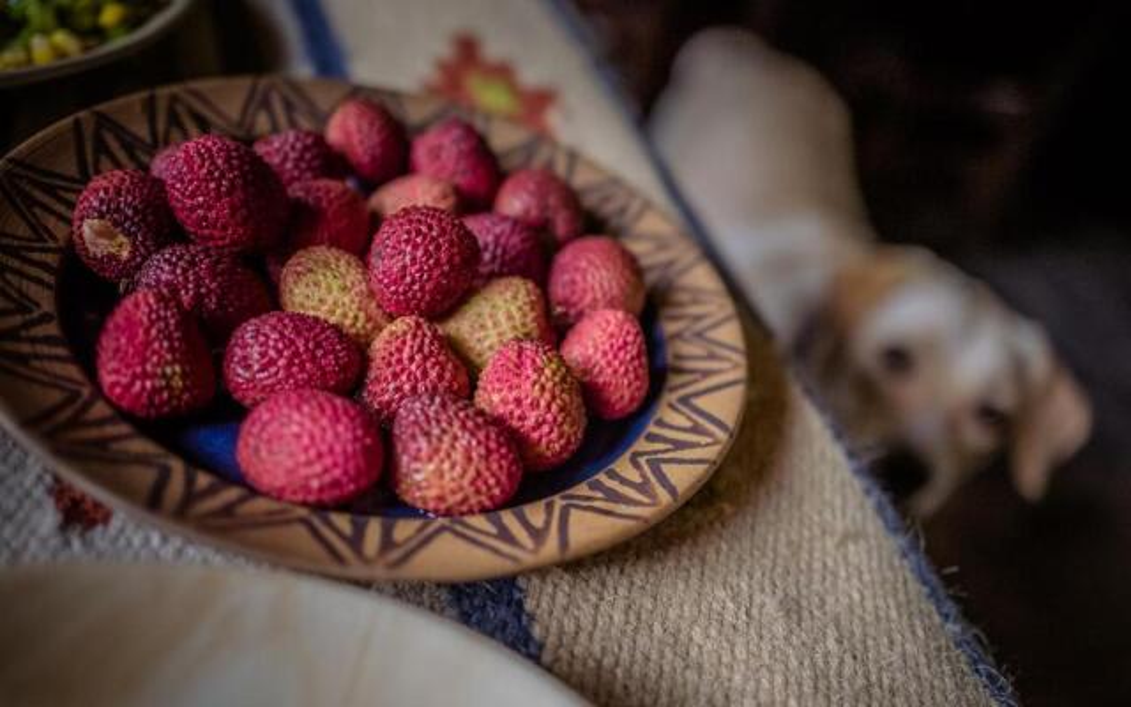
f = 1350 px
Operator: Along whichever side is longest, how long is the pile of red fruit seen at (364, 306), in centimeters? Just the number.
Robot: 15.8
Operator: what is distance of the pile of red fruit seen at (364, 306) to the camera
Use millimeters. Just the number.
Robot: 379
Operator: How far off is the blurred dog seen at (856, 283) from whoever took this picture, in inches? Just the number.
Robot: 28.2
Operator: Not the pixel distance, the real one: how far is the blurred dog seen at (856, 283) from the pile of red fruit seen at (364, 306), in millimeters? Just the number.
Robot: 398
